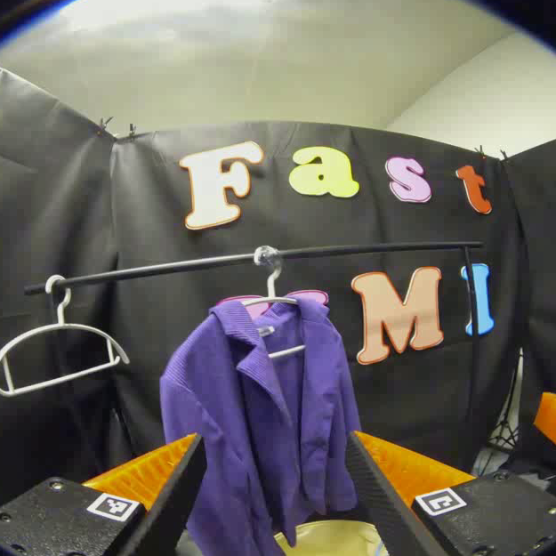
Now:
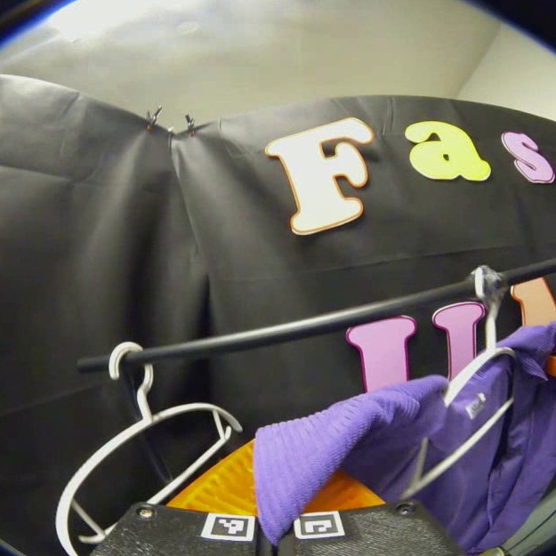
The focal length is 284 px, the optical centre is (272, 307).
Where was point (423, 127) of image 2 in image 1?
[311, 152]
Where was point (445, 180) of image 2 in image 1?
[314, 195]
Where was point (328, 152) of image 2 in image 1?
[225, 168]
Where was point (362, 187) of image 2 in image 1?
[243, 197]
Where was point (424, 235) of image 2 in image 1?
[284, 235]
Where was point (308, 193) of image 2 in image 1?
[202, 198]
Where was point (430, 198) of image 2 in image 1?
[297, 209]
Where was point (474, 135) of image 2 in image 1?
[357, 160]
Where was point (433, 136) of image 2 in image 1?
[317, 159]
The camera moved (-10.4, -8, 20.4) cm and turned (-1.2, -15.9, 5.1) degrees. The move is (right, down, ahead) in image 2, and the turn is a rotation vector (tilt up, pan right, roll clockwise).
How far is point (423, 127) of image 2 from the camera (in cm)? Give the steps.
In image 1: (311, 152)
Lens distortion: too large to triangulate
Depth ≈ 52.1 cm
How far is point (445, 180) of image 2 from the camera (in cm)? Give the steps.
In image 1: (314, 195)
Lens distortion: too large to triangulate
Depth ≈ 51.8 cm
